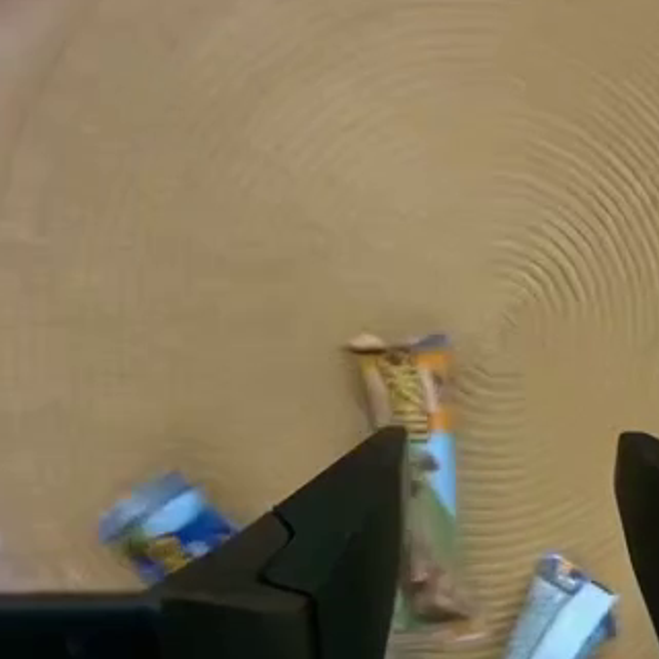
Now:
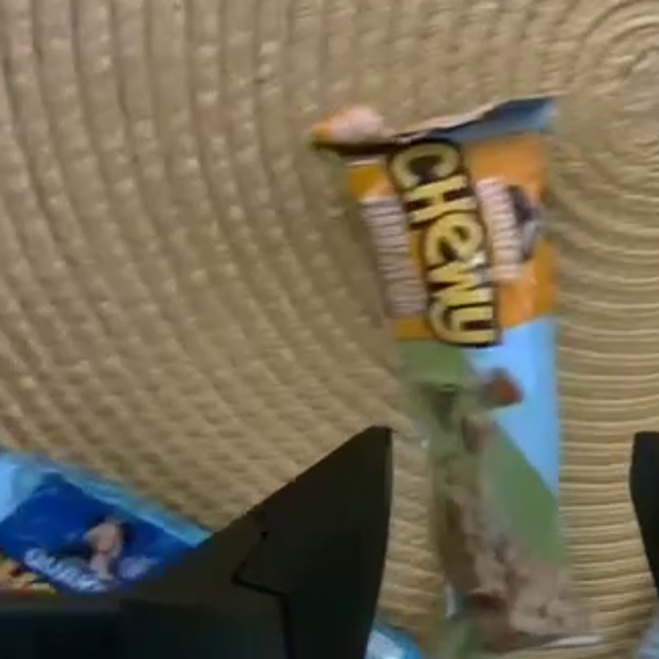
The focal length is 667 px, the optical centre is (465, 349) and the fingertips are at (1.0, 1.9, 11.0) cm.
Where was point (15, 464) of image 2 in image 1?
[198, 494]
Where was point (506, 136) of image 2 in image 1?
[432, 348]
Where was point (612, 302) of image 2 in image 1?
[478, 431]
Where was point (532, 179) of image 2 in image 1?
[443, 368]
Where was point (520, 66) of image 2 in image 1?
[436, 318]
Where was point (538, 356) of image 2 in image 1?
[447, 450]
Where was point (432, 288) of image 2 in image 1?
[395, 414]
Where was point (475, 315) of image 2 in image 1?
[418, 426]
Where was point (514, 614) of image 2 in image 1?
[435, 594]
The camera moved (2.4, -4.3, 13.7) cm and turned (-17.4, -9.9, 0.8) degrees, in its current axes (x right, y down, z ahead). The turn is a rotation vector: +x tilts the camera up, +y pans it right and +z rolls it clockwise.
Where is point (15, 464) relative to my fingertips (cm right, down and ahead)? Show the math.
Same point in image 1: (198, 494)
Lens distortion: small
Corrected for the turn = (198, 494) rotated by (17.4, 9.9, -0.8) degrees = (329, 289)
Shift in x = 329 − 15 = 314 px
Pixels from centre = 329 − 465 = -136 px
Depth = (focal length × move right − pixels from centre × move ahead) ÷ shift = (667 × 2.4 − (-136) × 13.7) ÷ 314 = (1600.8 − (-1863.2)) ÷ 314 = 3464 ÷ 314 = 11.0 cm
Right of the camera = (x − centre x) × depth ÷ focal length = (15 − 465) × 11.0 ÷ 667 = -7.4 cm
Down from the camera = (y − centre y) × depth ÷ focal length = (464 − 349) × 11.0 ÷ 667 = 1.9 cm
Offset = (right, down, depth) − fingertips = (-7.4, 1.9, 11.0) − (1.0, 1.9, 11.0) = (-8.4, 0.0, 0.0) cm
Between the fingers? no
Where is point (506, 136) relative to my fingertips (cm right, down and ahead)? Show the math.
Same point in image 1: (432, 348)
Lens distortion: small
Corrected for the turn = (432, 348) rotated by (17.4, 9.9, -0.8) degrees = (548, 137)
Shift in x = 548 − 506 = 42 px
Pixels from centre = 548 − 465 = 83 px
Depth = (focal length × move right − pixels from centre × move ahead) ÷ shift = (667 × 2.4 − 83 × 13.7) ÷ 42 = (1600.8 − 1137.1) ÷ 42 = 463.7 ÷ 42 = 11.0 cm
Right of the camera = (x − centre x) × depth ÷ focal length = (506 − 465) × 11.0 ÷ 667 = 0.7 cm
Down from the camera = (y − centre y) × depth ÷ focal length = (136 − 349) × 11.0 ÷ 667 = -3.5 cm
Offset = (right, down, depth) − fingertips = (0.7, -3.5, 11.0) − (1.0, 1.9, 11.0) = (-0.3, -5.4, 0.0) cm
Between the fingers? no
